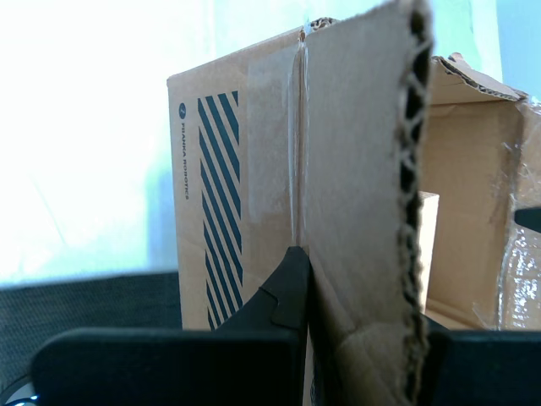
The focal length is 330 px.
what depth is the spot at pixel (113, 13) at
8.6 inches.
what depth is the spot at pixel (276, 319) at
2.4 inches.
what depth is the spot at pixel (79, 92) at
8.0 inches.
what depth is the spot at pixel (46, 117) at
7.6 inches.
what depth is the spot at pixel (78, 57) at
8.1 inches.
what depth is the spot at pixel (134, 106) at
8.8 inches.
I want to know how far the spot at pixel (319, 250) is from the camera.
Approximately 3.4 inches.
If you measured straight from the spot at pixel (276, 319) to the spot at pixel (319, 250) with a ruler, what would you get?
They're about 1.1 inches apart.
